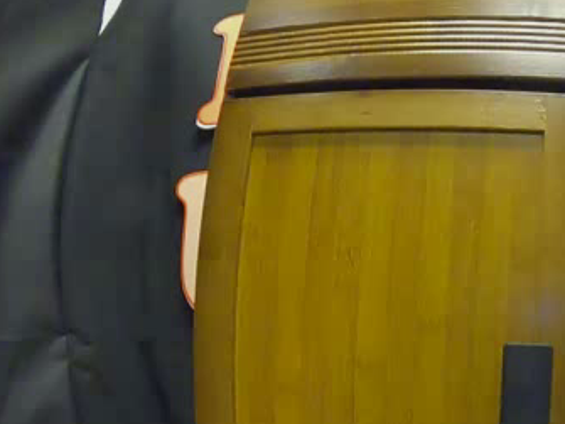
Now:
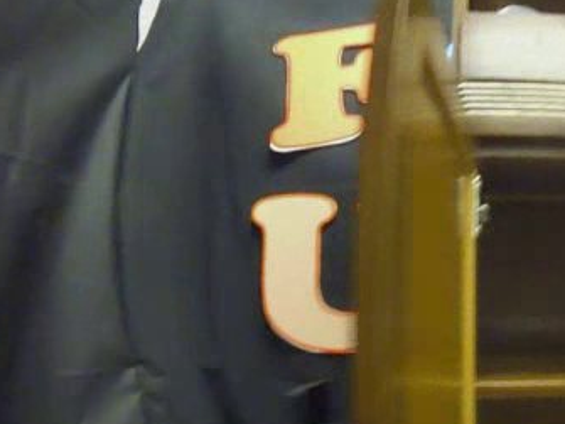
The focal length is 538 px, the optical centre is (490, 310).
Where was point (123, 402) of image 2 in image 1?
[52, 368]
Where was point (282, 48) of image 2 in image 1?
[221, 28]
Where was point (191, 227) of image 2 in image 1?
[130, 202]
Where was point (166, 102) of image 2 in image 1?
[118, 83]
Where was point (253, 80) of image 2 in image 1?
[194, 60]
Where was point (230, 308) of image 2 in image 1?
[160, 282]
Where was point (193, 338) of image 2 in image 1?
[124, 312]
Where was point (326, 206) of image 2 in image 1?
hidden
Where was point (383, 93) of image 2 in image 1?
moved
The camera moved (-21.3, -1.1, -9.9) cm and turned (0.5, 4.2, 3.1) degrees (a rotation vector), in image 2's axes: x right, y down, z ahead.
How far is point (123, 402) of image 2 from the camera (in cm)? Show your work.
Same point in image 1: (52, 368)
Lens distortion: too large to triangulate
Estimated depth ≈ 81.8 cm
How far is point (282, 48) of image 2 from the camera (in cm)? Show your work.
Same point in image 1: (221, 28)
Lens distortion: too large to triangulate
Estimated depth ≈ 90.4 cm
